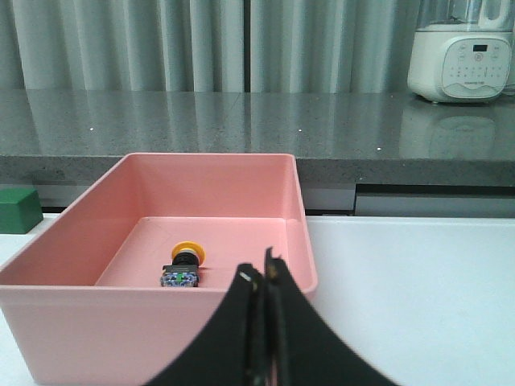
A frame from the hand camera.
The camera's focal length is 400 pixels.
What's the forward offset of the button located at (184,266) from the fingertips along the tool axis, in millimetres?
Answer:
264
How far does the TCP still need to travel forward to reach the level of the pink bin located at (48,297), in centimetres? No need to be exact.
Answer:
14
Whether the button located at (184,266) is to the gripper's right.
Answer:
No.
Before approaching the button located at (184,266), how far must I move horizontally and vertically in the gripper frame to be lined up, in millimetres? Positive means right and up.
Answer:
[-80, -159]
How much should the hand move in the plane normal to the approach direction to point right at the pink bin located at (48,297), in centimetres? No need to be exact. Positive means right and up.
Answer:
[-15, -10]
